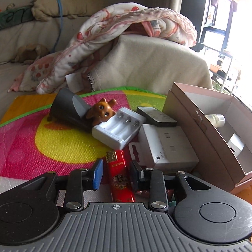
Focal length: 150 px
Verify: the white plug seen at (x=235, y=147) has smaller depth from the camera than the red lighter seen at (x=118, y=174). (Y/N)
N
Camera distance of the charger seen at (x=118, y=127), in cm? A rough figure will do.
21 centimetres
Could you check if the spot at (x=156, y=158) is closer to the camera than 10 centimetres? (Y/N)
N
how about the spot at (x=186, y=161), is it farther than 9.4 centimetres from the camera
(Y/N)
Y
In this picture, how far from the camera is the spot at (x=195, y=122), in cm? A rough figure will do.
19 centimetres
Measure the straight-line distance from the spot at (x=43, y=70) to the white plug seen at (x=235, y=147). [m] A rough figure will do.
0.64 metres
